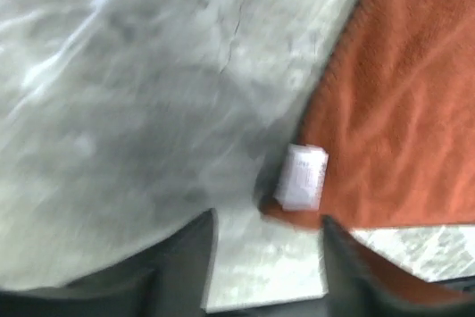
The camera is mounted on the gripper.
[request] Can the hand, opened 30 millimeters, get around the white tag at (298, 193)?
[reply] yes
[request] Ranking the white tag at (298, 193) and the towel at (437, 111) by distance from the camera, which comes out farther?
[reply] the towel
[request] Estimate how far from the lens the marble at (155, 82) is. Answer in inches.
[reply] 4.4 inches
